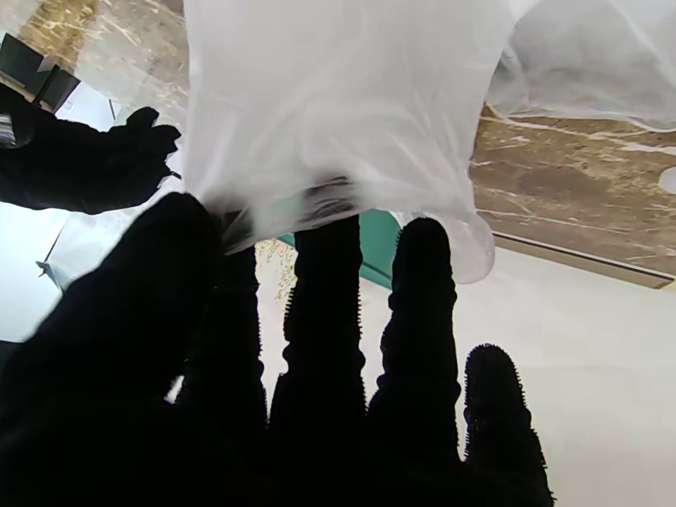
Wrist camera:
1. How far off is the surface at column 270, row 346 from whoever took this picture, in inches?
32.6 in
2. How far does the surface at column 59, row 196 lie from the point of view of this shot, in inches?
8.8 in
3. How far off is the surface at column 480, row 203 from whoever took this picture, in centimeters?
50.3 cm
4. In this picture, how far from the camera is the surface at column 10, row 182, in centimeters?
21.2 cm
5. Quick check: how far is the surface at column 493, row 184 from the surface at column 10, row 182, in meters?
0.429 m
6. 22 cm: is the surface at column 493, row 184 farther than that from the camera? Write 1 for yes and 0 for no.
1
